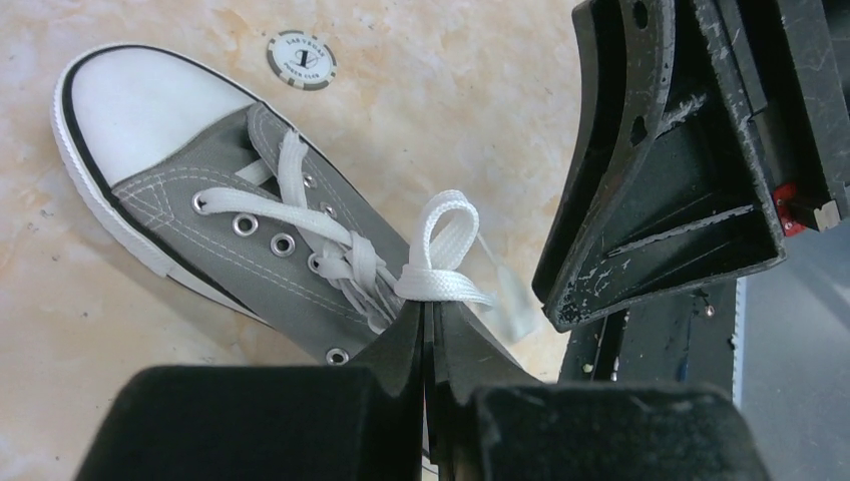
Which direction, left or right, would a camera pan that heads away from the sneaker?
right
Gust hitting the sneaker on its outward-facing side: would it move left or right in the photo?
right
Suppose the image is mirrored top-to-bottom; is the round token near (302, 60) then positioned higher in it than the sneaker?
no
